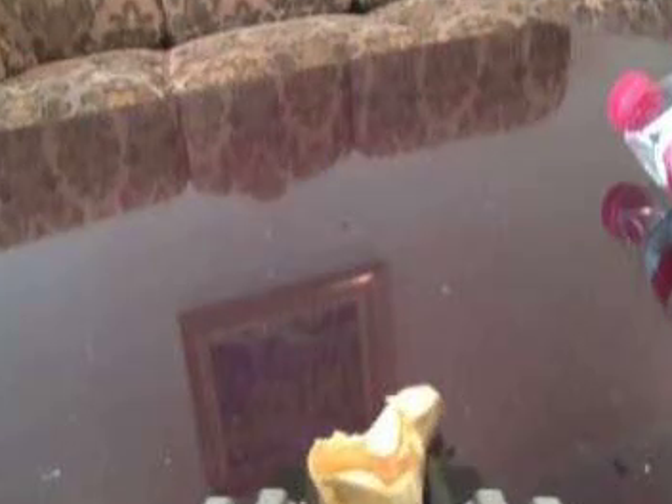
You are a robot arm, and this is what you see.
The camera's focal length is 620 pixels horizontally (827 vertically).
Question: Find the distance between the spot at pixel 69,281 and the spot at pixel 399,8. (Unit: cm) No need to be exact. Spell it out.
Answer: one hundred forty-three centimetres

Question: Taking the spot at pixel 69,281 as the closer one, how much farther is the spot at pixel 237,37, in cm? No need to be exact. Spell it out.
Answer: one hundred six centimetres

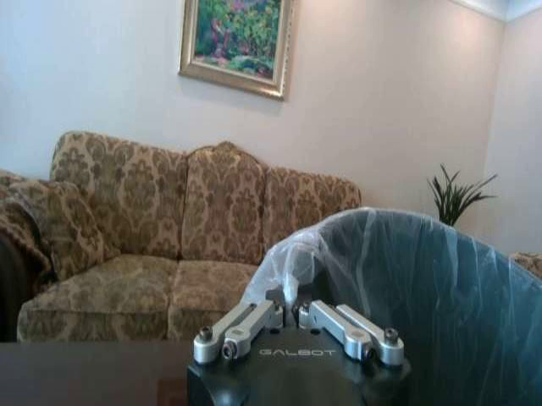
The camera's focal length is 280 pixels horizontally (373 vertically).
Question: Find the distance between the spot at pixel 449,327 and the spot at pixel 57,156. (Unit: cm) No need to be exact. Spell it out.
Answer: one hundred ninety-four centimetres

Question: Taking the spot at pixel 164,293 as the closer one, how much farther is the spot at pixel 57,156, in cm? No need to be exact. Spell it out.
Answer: thirty centimetres

